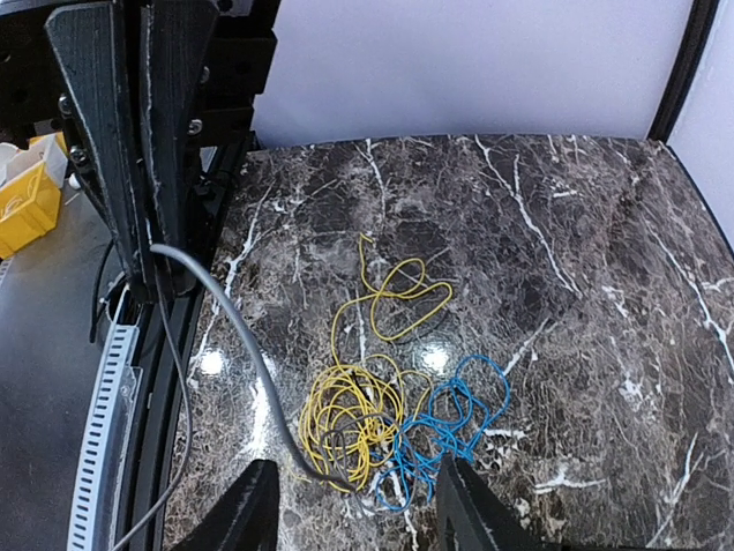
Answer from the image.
Question: I need the depth offset of the surface at <401, 319> relative to the surface at <525, 471>, please. Use cm.
Answer: 9.8 cm

Question: Is the surface at <531, 439> further away from the camera than the surface at <137, 177>? Answer yes or no.
Answer: Yes

Question: Quick one: the surface at <561, 16> nearer the lens than the surface at <269, 14>? Answer yes or no.
Answer: No

Question: How far does the surface at <421, 471> lie from the point of view of this shot? Use cm.
Answer: 31.1 cm

Question: How far would I have to move to get from the surface at <269, 14> to the surface at <531, 439> in a straight line? Use cm.
Answer: 36.0 cm

